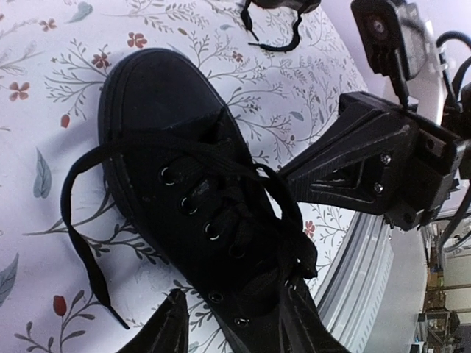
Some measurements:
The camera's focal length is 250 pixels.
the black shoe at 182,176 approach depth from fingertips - 36 mm.
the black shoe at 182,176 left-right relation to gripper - Left.
